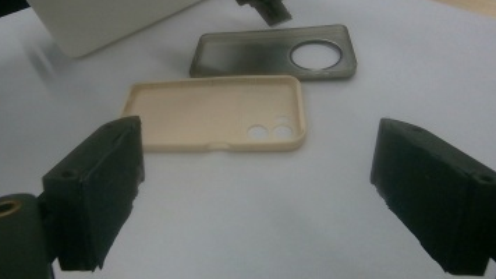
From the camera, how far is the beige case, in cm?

~27.7 cm

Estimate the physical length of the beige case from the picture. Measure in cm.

~16.8 cm

